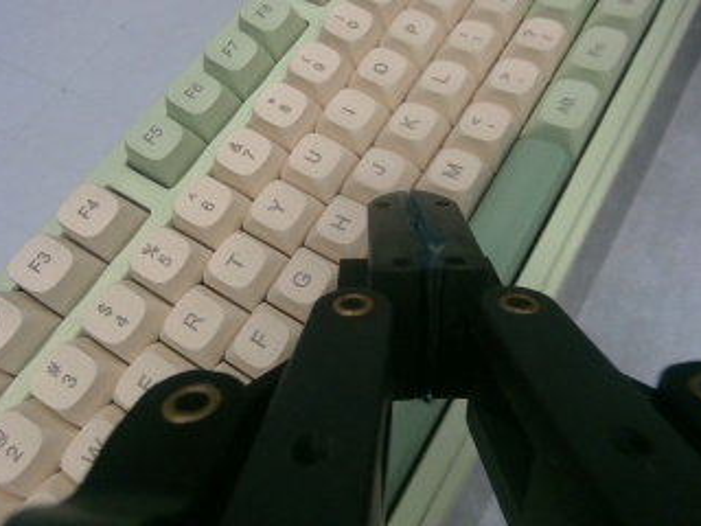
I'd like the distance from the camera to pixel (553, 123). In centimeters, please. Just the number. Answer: 13
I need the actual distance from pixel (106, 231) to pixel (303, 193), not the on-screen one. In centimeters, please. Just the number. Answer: 6
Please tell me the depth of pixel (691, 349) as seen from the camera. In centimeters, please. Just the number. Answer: 13
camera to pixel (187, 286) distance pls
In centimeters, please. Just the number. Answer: 13
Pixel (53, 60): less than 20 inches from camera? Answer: yep
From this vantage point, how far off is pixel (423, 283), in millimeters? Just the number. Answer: 83
